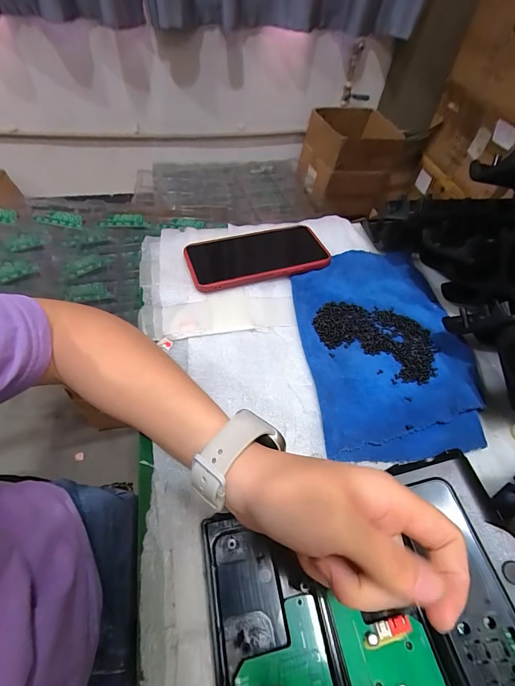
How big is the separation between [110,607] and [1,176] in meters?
1.625

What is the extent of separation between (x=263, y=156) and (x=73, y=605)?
168.0cm

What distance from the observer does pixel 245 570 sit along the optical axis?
0.218 metres

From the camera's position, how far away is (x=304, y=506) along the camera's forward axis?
15.2 cm

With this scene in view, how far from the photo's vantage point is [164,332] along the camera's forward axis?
0.331 meters

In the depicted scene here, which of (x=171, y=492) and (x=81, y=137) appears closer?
(x=171, y=492)

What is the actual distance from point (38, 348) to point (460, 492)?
32.4 cm

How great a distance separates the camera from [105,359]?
24.8 centimetres

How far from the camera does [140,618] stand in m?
0.208

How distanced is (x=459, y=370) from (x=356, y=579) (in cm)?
22.9

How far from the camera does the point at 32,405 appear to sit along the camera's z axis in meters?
1.051

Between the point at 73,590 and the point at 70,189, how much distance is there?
1587 mm

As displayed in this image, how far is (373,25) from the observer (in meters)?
1.156

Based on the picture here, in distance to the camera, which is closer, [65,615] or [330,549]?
[330,549]

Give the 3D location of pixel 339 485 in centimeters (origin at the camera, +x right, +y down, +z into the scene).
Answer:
(4.0, 6.9, 16.0)

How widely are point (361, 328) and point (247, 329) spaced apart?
11.8cm

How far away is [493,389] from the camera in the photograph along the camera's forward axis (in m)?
0.319

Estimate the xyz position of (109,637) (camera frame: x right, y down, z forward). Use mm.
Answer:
(-148, 295, 329)

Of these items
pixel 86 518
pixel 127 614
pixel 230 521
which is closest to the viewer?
pixel 230 521

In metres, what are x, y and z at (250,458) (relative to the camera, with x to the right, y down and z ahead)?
(-0.004, 0.063, 0.180)

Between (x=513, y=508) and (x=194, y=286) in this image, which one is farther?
(x=194, y=286)

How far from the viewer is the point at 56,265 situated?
76.1cm

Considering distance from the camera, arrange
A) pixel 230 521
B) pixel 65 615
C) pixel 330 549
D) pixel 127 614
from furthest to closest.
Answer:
pixel 127 614, pixel 65 615, pixel 230 521, pixel 330 549
